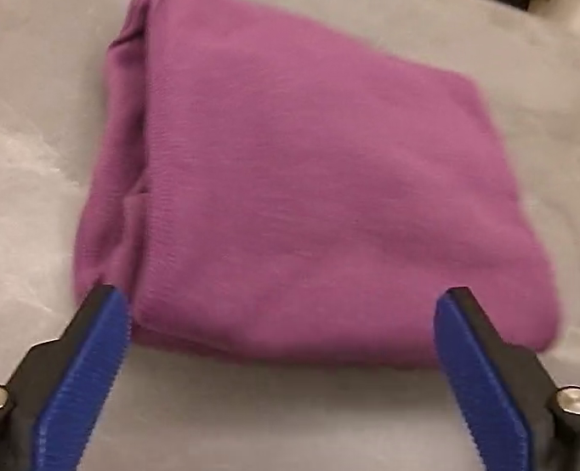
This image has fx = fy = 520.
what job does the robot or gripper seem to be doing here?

folding or handling cloth

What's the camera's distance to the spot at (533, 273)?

8.7 inches

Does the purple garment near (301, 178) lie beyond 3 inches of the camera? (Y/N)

Y

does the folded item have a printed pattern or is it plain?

plain, one solid colour

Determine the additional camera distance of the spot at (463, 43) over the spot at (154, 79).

9.3 inches

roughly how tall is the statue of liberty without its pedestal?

about 46 metres

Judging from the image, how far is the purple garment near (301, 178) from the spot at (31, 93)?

6.3 inches

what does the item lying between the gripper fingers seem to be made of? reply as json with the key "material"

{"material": "fabric"}

